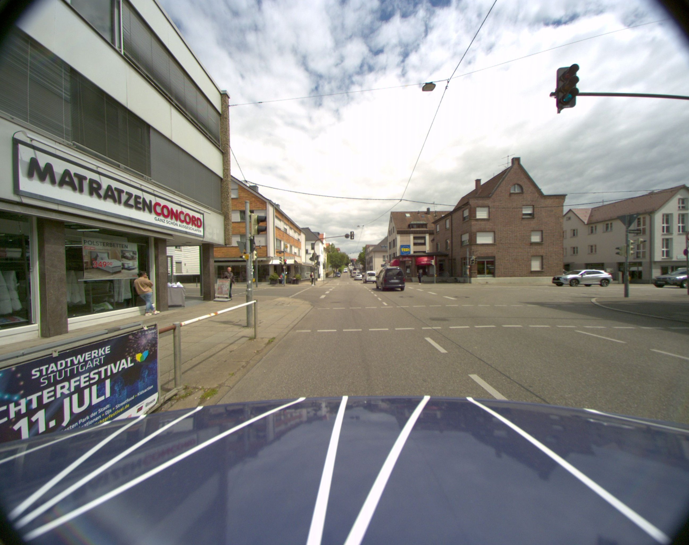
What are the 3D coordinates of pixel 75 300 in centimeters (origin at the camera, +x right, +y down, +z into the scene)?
(-795, 76, 713)

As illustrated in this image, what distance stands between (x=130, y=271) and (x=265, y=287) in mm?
17534

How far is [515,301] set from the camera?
12.9 metres

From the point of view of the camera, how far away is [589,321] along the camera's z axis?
7.79m

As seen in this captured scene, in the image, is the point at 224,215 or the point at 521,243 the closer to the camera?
the point at 224,215

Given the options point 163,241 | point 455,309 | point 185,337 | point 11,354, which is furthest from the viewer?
point 455,309

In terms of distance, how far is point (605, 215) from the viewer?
3201 centimetres

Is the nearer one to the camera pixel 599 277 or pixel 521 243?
pixel 599 277

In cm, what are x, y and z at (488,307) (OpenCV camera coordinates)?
(651, 146, 1103)

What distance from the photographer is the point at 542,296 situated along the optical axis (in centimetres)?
1561

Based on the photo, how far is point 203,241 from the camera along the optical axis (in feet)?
35.8

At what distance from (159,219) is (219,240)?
13.0 ft

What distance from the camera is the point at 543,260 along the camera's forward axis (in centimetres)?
2812

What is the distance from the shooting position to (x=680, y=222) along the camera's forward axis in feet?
87.2

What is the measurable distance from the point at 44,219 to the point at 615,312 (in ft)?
57.4

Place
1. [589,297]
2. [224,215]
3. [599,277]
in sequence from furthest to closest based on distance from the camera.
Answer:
[599,277], [589,297], [224,215]

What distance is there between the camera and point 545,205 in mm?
27853

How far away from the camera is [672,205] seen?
26251 millimetres

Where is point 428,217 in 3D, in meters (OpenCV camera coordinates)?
(18.58, -12.82, 54.26)

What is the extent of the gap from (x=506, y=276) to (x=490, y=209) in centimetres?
807

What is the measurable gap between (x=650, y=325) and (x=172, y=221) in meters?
15.9

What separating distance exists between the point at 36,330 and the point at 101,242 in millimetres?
3545

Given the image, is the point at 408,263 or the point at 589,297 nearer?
the point at 589,297
